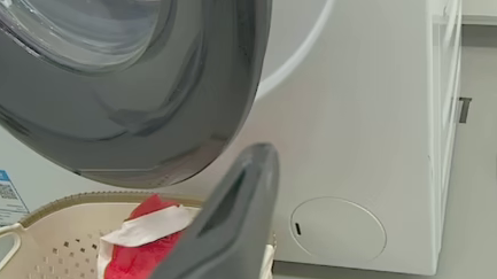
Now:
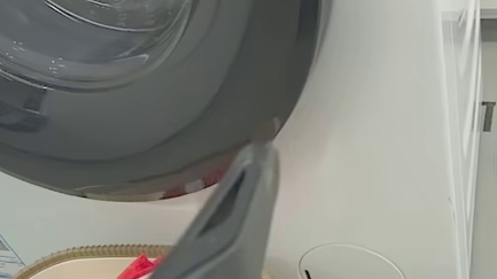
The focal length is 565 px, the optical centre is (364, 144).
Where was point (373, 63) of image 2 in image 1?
[372, 31]
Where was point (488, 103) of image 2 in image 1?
[465, 99]
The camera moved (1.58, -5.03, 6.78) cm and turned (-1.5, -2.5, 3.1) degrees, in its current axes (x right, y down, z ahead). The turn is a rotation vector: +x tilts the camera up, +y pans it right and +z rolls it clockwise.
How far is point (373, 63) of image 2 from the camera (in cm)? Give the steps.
Match in image 1: (372, 31)
Lens distortion: small
Corrected for the turn = (372, 31) rotated by (1.5, 2.5, -3.1) degrees = (390, 14)
Parallax in y = 14 - 63 = -49 px
Pixels from centre = 14 - 144 = -130 px
Depth = (focal length * move down - pixels from centre * move ahead) / parallax = (565 * (-5.03) - (-130) * 6.78) / (-49) = (-2841.95 - (-881.4)) / (-49) = -1960.55 / (-49) = 40.0 cm
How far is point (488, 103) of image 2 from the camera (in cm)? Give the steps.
Match in image 1: (465, 99)
Lens distortion: small
Corrected for the turn = (465, 99) rotated by (1.5, 2.5, -3.1) degrees = (488, 77)
Parallax in y = 77 - 103 = -26 px
Pixels from centre = 77 - 144 = -67 px
Depth = (focal length * move down - pixels from centre * move ahead) / parallax = (565 * (-5.03) - (-67) * 6.78) / (-26) = (-2841.95 - (-454.26)) / (-26) = -2387.69 / (-26) = 91.8 cm
